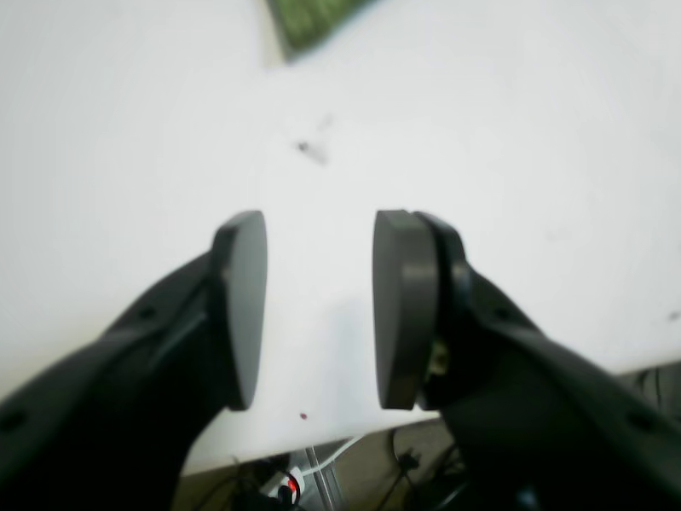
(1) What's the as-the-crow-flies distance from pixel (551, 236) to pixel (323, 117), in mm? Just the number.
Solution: 86
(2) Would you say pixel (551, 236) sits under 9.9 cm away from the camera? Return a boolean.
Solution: False
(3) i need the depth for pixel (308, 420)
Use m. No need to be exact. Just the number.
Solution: 0.16
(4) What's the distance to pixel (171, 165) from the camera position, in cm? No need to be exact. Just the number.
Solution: 20
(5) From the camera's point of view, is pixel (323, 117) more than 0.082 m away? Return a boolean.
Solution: True
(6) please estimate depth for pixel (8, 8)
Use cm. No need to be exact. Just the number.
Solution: 25
